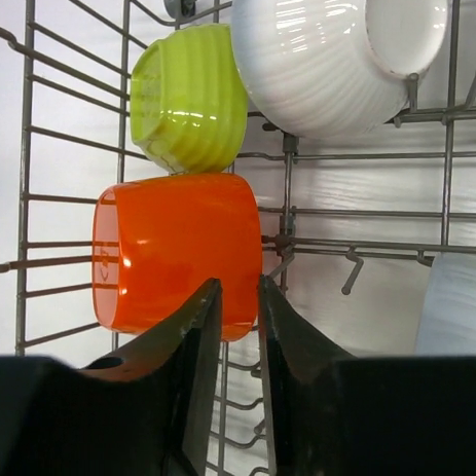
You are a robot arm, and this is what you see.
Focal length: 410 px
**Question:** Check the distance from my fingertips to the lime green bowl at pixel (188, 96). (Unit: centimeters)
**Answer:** 14cm

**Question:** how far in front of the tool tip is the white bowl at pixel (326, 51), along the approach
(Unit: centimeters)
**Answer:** 10cm

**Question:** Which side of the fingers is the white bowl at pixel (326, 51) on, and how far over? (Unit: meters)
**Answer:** Right by 0.04m

